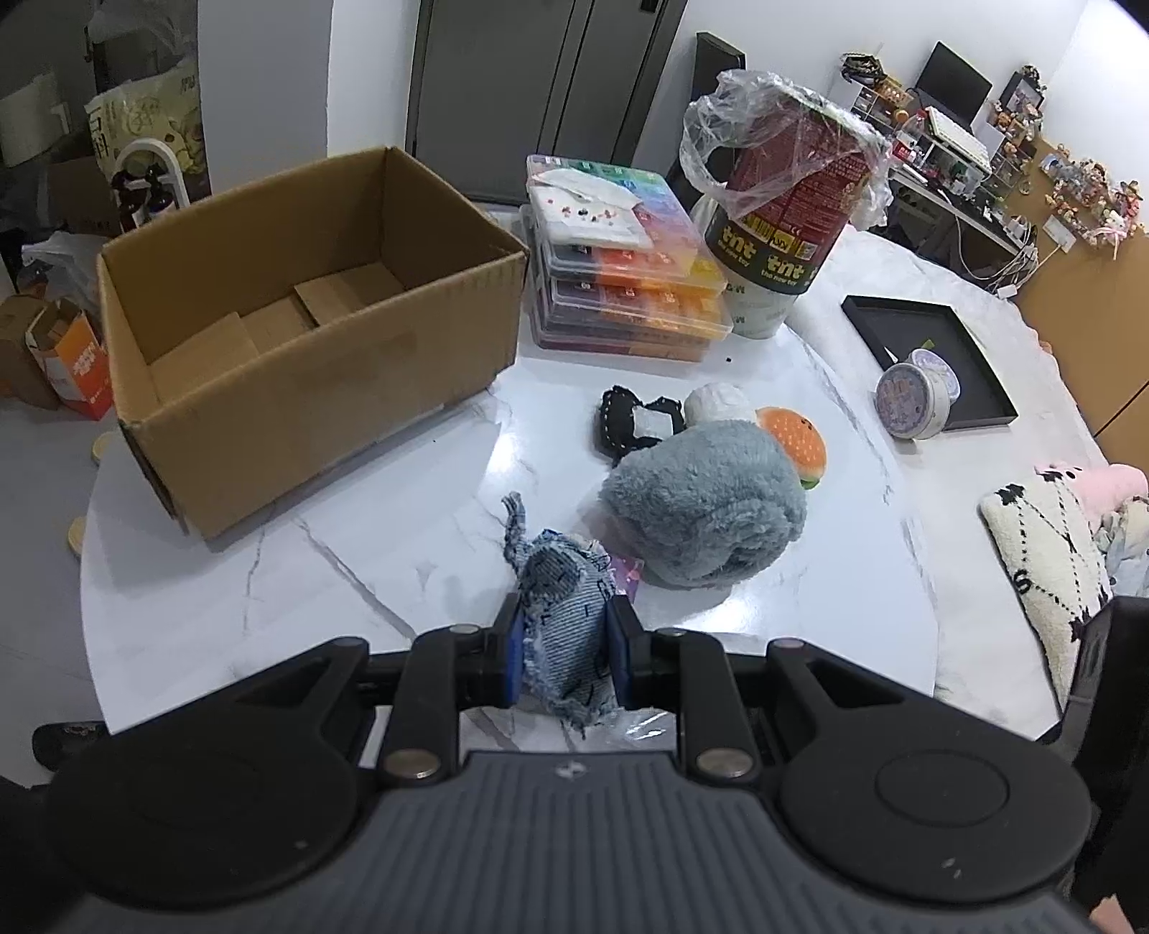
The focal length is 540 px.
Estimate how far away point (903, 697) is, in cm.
6.9
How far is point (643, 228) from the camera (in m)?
0.35
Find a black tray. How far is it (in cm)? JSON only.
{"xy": [891, 325], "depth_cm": 100.1}
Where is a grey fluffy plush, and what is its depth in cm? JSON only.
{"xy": [712, 504], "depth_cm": 22.4}
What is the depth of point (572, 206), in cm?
34.8
